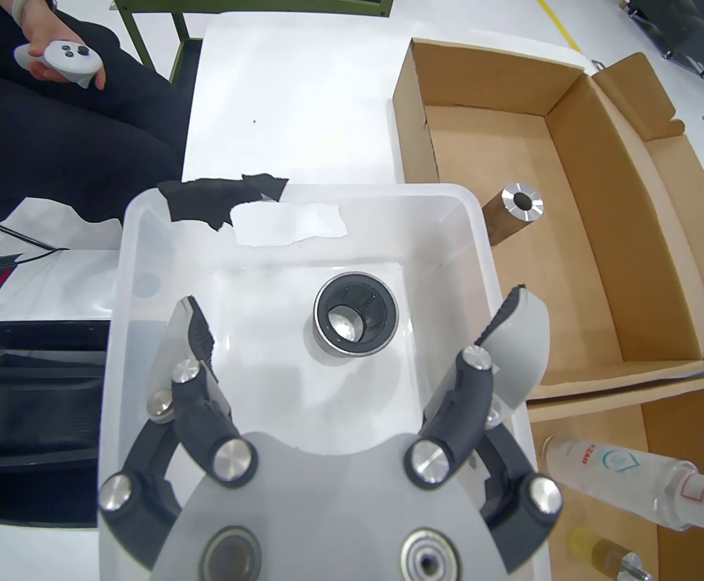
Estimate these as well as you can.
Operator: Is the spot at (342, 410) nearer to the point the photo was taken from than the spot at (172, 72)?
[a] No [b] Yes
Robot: b
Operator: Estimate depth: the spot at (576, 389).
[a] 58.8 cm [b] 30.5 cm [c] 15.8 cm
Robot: c
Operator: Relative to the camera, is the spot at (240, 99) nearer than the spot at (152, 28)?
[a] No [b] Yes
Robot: b
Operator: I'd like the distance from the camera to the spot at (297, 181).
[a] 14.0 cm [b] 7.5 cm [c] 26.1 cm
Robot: c
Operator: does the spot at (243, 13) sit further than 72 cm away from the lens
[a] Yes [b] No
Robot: b
